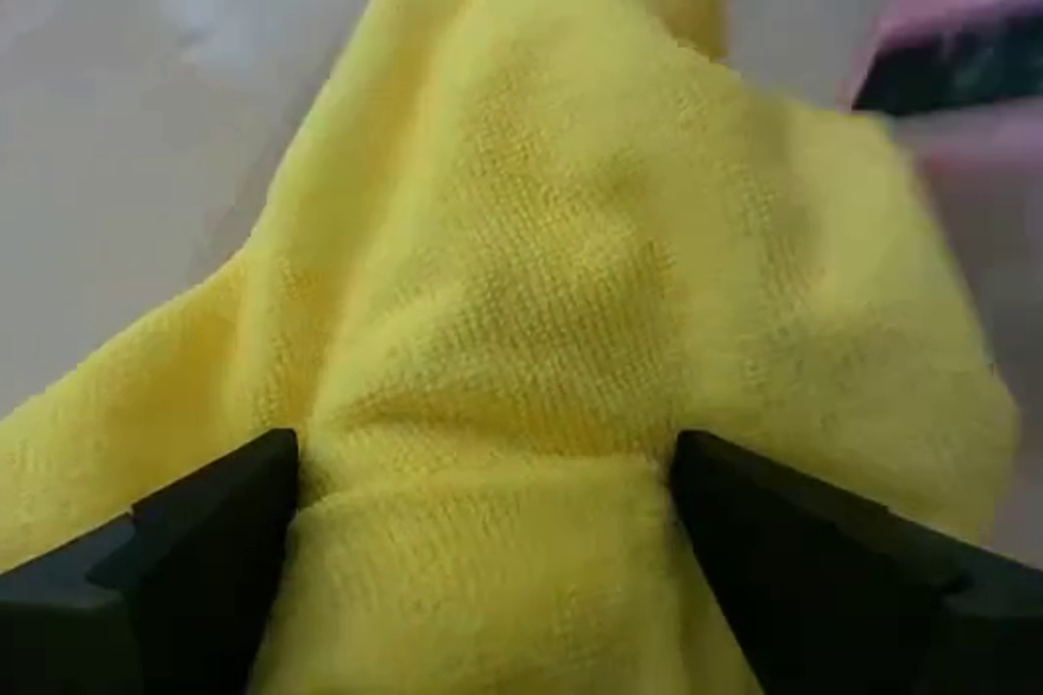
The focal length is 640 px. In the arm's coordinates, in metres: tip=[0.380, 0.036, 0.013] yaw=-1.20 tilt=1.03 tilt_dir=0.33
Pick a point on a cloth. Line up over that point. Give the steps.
Cloth: pixel (473, 486)
Spot straight below the gripper: (489, 459)
Offset right in the picture ≈ -0.004 m
Offset up in the picture ≈ -0.011 m
Picture right, in the arm's axes = (cos(yaw), sin(yaw)) = (cos(-1.20), sin(-1.20)) = (0.362, -0.932)
Picture up, in the arm's axes = (-sin(yaw), cos(yaw)) = (0.932, 0.362)
Move = offset right × picture right + offset up × picture up = -0.004 × (0.362, -0.932) + (-0.011) × (0.932, 0.362) = (-0.012, 0.000) m
Target = tip + move = (0.380, 0.036) + (-0.012, 0.000) = (0.368, 0.036) m
Distance to move = √((-0.012)² + 0.000²) = 0.012 m
Already lined up (within 0.02 m)? 0.012 < 0.02, so yes
